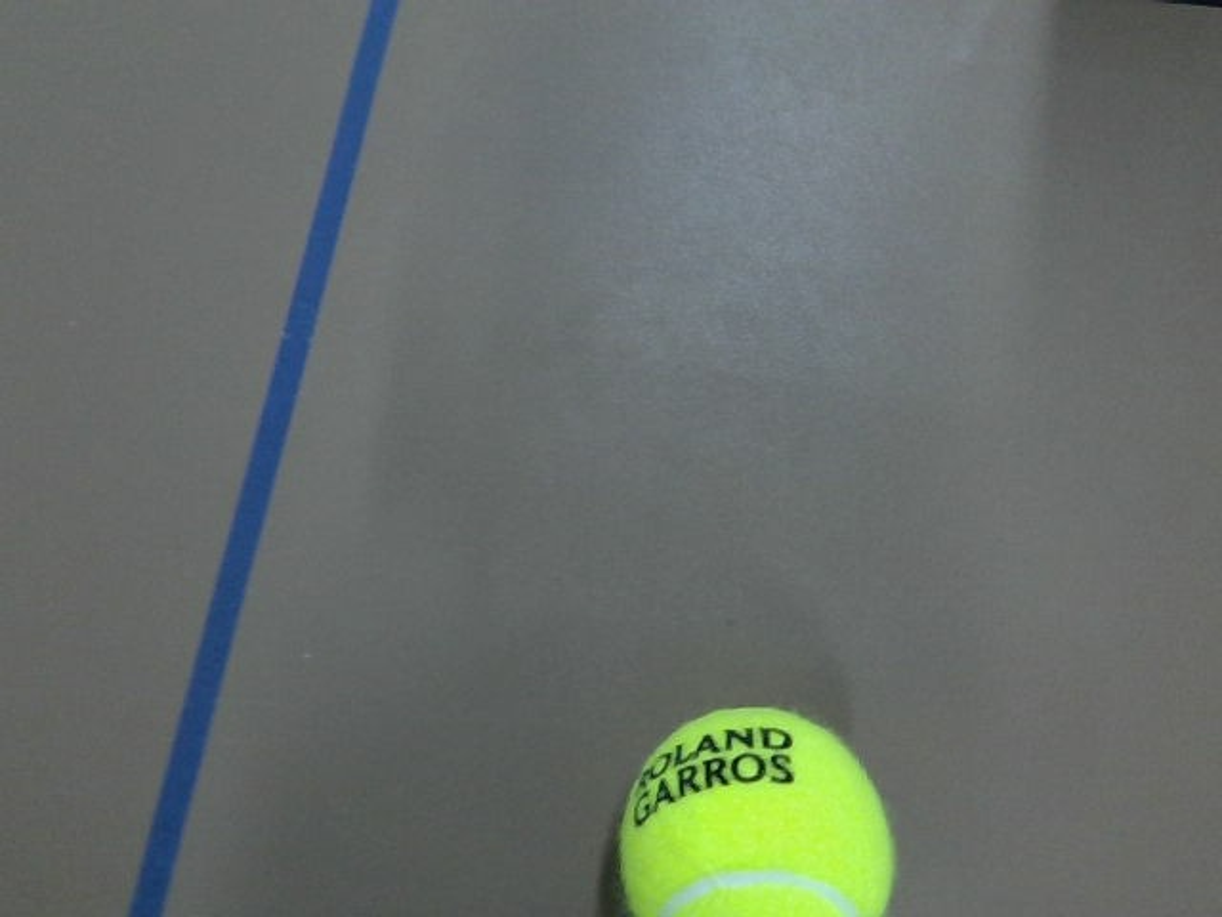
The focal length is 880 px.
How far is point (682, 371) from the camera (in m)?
0.285
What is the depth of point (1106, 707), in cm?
26.4
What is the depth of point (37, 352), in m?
0.290
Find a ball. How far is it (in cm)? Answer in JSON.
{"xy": [753, 812], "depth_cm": 20.3}
